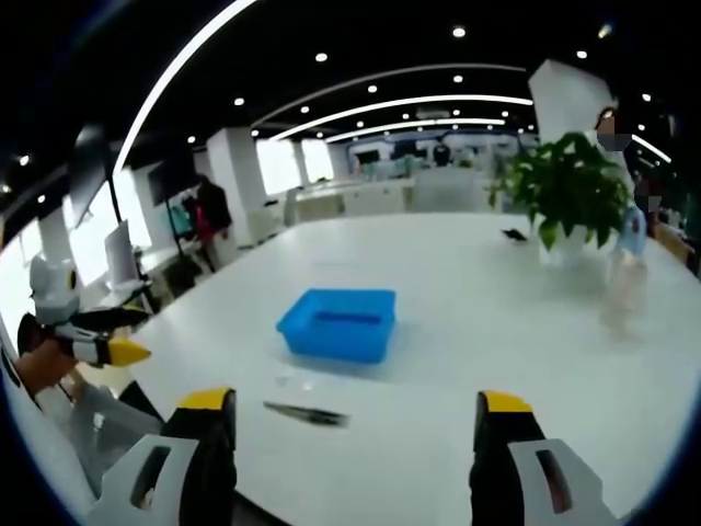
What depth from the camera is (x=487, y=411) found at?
0.076 m

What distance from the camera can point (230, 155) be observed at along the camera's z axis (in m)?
3.089

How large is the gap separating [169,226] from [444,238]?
195.5cm

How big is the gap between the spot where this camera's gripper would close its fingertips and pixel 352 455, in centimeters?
14.9

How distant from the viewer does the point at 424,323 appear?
0.378 meters

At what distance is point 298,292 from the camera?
562 mm

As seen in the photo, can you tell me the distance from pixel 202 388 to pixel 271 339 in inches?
6.51

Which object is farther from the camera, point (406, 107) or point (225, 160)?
point (406, 107)

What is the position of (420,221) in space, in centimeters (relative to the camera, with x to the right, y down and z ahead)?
(27.8, -23.9, 93.1)

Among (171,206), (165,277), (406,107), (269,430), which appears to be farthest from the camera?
(406,107)

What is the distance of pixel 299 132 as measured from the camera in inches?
185.61

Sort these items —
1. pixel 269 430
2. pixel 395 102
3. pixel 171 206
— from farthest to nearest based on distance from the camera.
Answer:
1. pixel 395 102
2. pixel 171 206
3. pixel 269 430

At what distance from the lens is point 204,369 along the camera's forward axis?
1.137 feet

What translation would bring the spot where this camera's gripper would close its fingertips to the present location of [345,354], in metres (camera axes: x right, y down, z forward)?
(-0.016, 0.049, 0.203)

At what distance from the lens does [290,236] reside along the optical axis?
1.093m

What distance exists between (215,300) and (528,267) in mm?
864

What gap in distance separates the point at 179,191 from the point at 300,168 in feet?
14.124

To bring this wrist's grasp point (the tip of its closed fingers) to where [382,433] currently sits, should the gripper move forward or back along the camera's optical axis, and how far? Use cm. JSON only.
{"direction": "forward", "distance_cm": 9.4}

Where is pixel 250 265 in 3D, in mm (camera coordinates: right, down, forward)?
(-393, -50, 823)

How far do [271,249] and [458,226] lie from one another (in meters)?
0.777

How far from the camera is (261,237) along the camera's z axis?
3669 millimetres

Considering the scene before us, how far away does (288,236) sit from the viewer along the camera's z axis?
1100 millimetres

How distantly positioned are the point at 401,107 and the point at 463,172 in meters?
4.181

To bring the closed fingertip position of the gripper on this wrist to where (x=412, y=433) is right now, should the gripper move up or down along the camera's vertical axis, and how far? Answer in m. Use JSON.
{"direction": "down", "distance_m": 0.110}

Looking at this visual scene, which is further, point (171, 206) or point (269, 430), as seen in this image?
point (171, 206)

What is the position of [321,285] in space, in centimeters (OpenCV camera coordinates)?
(-8.0, 1.7, 57.2)

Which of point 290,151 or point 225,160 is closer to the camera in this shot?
point 225,160
